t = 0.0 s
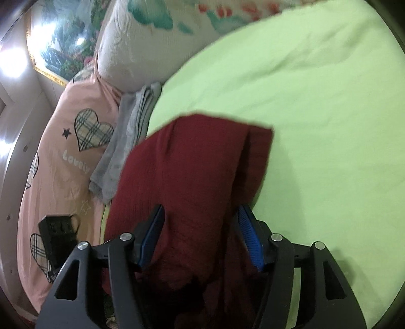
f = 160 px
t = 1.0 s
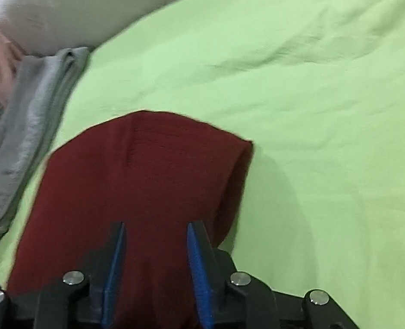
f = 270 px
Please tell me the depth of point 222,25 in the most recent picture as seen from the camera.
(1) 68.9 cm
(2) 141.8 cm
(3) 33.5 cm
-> 3
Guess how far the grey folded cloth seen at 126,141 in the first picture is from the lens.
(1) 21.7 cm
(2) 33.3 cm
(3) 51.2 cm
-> 3
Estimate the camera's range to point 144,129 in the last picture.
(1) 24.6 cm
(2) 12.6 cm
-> 1
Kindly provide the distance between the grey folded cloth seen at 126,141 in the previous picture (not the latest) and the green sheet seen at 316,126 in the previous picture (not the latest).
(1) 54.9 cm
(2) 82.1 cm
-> 1
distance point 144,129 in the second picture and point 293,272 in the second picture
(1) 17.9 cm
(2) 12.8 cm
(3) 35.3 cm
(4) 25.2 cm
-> 1
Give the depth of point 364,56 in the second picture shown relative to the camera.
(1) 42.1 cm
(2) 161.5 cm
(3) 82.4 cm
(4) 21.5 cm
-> 4
